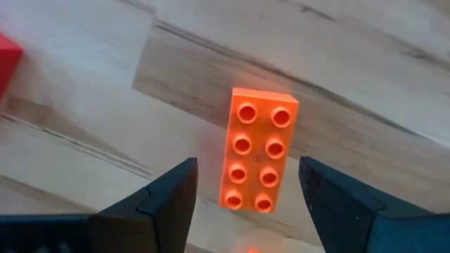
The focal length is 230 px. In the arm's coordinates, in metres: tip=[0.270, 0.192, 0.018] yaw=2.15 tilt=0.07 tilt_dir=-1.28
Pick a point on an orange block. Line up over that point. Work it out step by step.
Orange block: pixel (263, 111)
Spot straight below the gripper: (251, 162)
Error right in the picture ~ 0.004 m
Error up in the picture ~ 0.025 m
Picture right, in the arm's axes = (cos(yaw), sin(yaw)) = (cos(2.15), sin(2.15)) = (-0.547, 0.837)
Picture up, in the arm's axes = (-sin(yaw), cos(yaw)) = (-0.837, -0.547)
Move = error right * picture right + error up * picture up = 0.004 * (-0.547, 0.837) + 0.025 * (-0.837, -0.547) = (-0.023, -0.010) m
Target = tip + move = (0.270, 0.192) + (-0.023, -0.010) = (0.247, 0.182) m
Distance to move = sqrt((-0.023)**2 + (-0.010)**2) = 0.025 m
Lined up already (within 0.02 m)? 0.025 >= 0.02, so no
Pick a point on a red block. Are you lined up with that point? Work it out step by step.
Red block: pixel (10, 48)
Spot straight below the gripper: (251, 162)
Error right in the picture ~ -0.123 m
Error up in the picture ~ 0.053 m
Picture right, in the arm's axes = (cos(yaw), sin(yaw)) = (cos(2.15), sin(2.15)) = (-0.547, 0.837)
Picture up, in the arm's axes = (-sin(yaw), cos(yaw)) = (-0.837, -0.547)
Move = error right * picture right + error up * picture up = -0.123 * (-0.547, 0.837) + 0.053 * (-0.837, -0.547) = (0.023, -0.132) m
Target = tip + move = (0.270, 0.192) + (0.023, -0.132) = (0.293, 0.060) m
Distance to move = sqrt(0.023**2 + (-0.132)**2) = 0.134 m
Lined up (within 0.02 m)? 0.134 >= 0.02, so no
